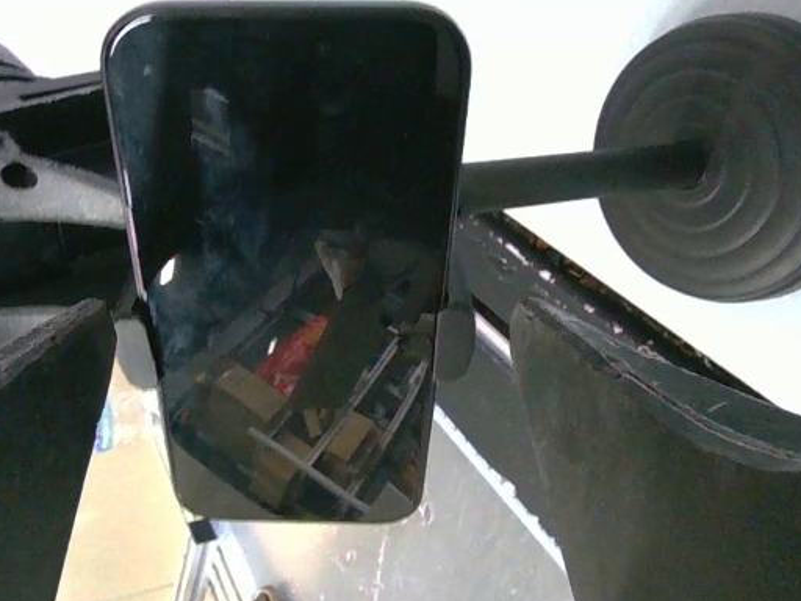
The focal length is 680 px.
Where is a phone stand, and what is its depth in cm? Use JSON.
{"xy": [732, 169], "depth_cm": 25.2}
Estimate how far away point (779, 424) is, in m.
0.079
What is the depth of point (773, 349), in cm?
26.2
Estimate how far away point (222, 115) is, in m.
0.131
